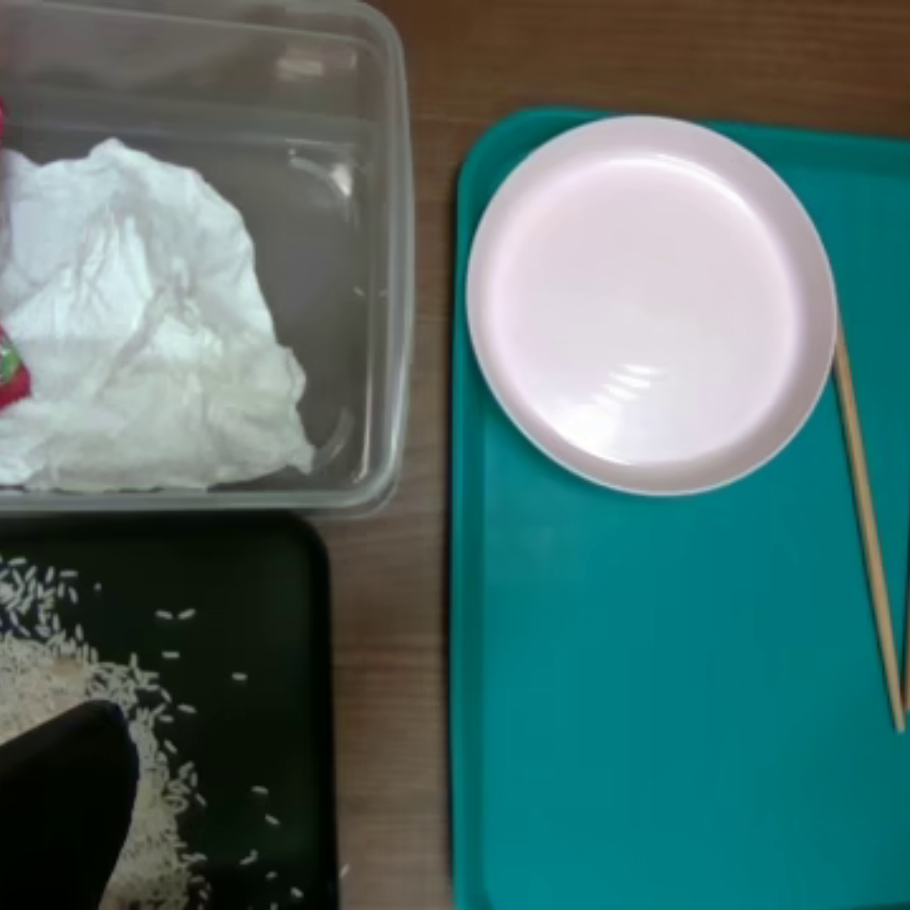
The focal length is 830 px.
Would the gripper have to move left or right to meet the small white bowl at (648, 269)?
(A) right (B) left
(A) right
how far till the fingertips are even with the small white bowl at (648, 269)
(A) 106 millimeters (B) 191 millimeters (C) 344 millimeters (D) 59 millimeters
(C) 344 millimeters
